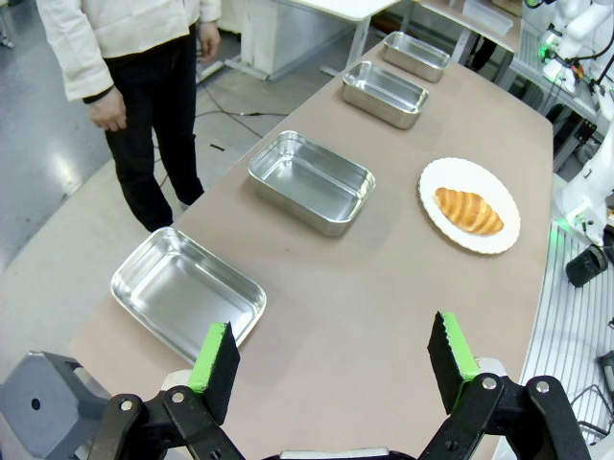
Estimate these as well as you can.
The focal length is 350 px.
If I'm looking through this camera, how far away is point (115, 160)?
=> Roughly 101.8 cm
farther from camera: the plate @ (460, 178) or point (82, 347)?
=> The plate @ (460, 178)
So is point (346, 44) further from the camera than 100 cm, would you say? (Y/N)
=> Y
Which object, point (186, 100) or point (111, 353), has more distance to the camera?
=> Point (186, 100)
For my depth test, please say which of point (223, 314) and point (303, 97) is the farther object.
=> Point (303, 97)
